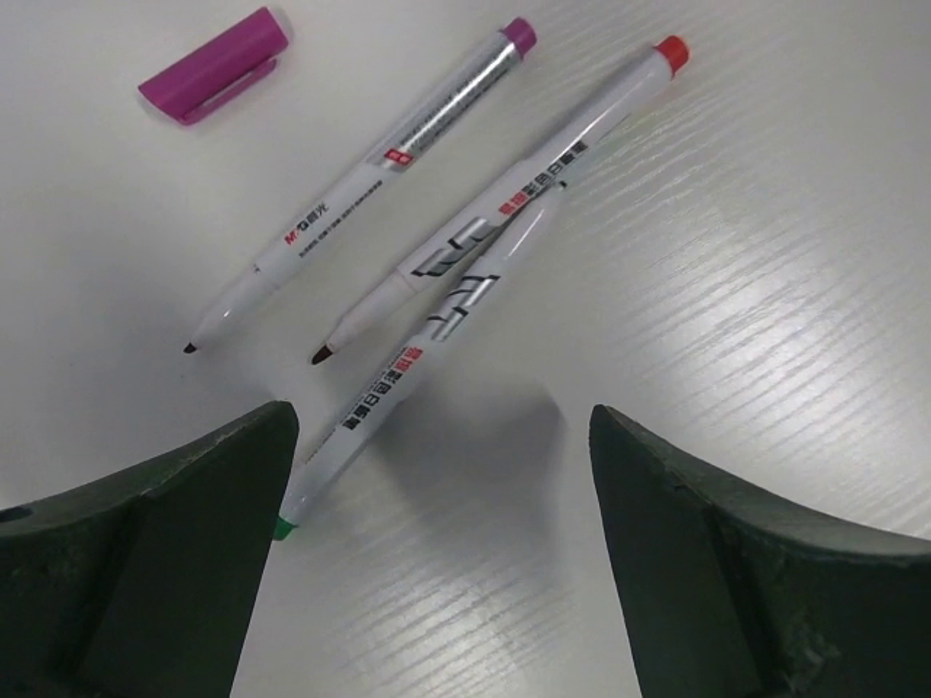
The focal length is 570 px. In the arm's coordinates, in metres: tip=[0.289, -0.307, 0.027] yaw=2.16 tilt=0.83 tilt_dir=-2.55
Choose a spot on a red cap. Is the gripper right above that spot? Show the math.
Red cap: pixel (671, 47)
Where the gripper would land: (469, 415)
Gap right in the picture ≈ 0.056 m
Gap up in the picture ≈ 0.101 m
Picture right, in the arm's axes = (cos(yaw), sin(yaw)) = (cos(2.16), sin(2.16)) = (-0.556, 0.831)
Picture up, in the arm's axes = (-sin(yaw), cos(yaw)) = (-0.831, -0.556)
Move = gap right × picture right + gap up × picture up = 0.056 × (-0.556, 0.831) + 0.101 × (-0.831, -0.556) = (-0.115, -0.010) m
Goal = tip + move = (0.289, -0.307) + (-0.115, -0.010) = (0.174, -0.317) m
Length of the move = √((-0.115)² + (-0.010)²) = 0.115 m
Lined up (within 0.02 m)? 0.115 ≥ 0.02, so no
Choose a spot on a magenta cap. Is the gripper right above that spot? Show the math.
Magenta cap: pixel (211, 76)
Where the gripper would land: (469, 415)
Gap right in the picture ≈ -0.070 m
Gap up in the picture ≈ 0.094 m
Picture right, in the arm's axes = (cos(yaw), sin(yaw)) = (cos(2.16), sin(2.16)) = (-0.556, 0.831)
Picture up, in the arm's axes = (-sin(yaw), cos(yaw)) = (-0.831, -0.556)
Move = gap right × picture right + gap up × picture up = -0.070 × (-0.556, 0.831) + 0.094 × (-0.831, -0.556) = (-0.039, -0.110) m
Goal = tip + move = (0.289, -0.307) + (-0.039, -0.110) = (0.250, -0.417) m
Length of the move = √((-0.039)² + (-0.110)²) = 0.117 m
Lined up (within 0.02 m)? 0.117 ≥ 0.02, so no
